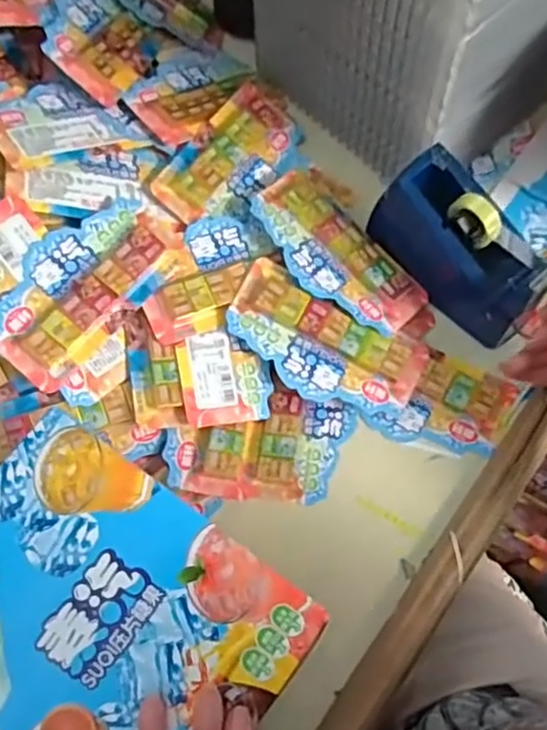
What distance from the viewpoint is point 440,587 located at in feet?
1.427

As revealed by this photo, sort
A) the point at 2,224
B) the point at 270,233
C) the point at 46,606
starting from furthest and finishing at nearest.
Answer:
the point at 270,233 → the point at 2,224 → the point at 46,606

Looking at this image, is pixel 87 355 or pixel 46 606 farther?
pixel 87 355

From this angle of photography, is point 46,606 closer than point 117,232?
Yes

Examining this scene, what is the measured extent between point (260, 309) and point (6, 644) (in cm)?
27.6

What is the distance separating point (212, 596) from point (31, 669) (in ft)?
0.334

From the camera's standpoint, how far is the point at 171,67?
57.2 cm

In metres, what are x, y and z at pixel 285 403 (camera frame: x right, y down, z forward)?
(0.008, 0.030, 0.490)

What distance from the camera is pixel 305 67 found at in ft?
1.825

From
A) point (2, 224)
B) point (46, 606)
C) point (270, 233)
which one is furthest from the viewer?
point (270, 233)

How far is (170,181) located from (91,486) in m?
0.251

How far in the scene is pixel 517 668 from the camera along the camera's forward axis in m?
0.464

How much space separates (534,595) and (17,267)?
925 millimetres

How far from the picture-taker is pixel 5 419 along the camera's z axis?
0.446 meters

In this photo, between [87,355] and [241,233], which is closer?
[87,355]

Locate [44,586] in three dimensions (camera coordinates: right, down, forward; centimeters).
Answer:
(-12.3, 11.9, 33.7)

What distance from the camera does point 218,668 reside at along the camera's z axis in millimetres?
336

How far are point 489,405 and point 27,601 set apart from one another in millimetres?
342

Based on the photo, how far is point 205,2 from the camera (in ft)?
2.120

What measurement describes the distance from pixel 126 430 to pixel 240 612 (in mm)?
175

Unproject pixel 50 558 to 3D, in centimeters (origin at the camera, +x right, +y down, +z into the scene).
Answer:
(-12.1, 10.5, 34.2)

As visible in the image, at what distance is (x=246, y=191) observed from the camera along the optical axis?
1.762 feet

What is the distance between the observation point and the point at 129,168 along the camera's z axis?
0.513 metres
